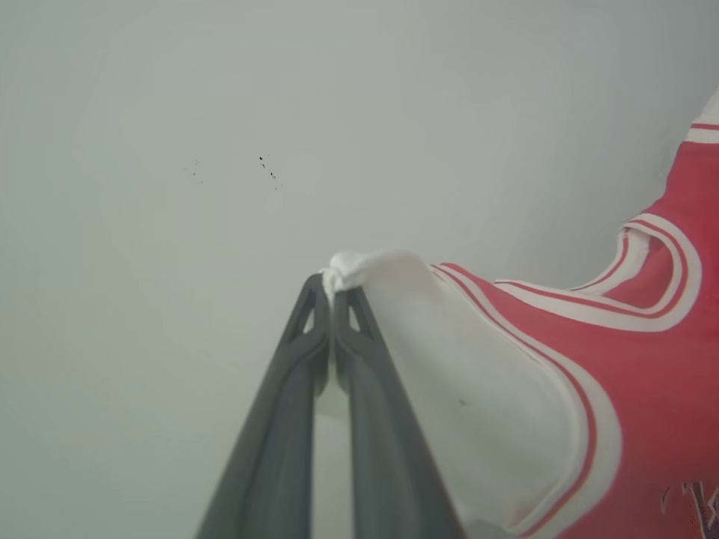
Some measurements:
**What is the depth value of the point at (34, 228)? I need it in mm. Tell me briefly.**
The camera sees the point at (34, 228) at a depth of 431 millimeters.

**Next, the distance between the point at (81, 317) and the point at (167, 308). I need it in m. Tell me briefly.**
As the crow flies, the point at (81, 317) to the point at (167, 308) is 0.107 meters.

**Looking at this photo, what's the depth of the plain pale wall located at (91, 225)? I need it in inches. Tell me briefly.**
The camera sees the plain pale wall located at (91, 225) at a depth of 17.5 inches.

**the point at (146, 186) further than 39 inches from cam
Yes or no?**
no

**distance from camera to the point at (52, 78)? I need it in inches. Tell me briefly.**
Relative to the camera, the point at (52, 78) sits at a depth of 16.4 inches.

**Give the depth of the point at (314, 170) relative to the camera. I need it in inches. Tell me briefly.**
The point at (314, 170) sits 20.2 inches from the camera.

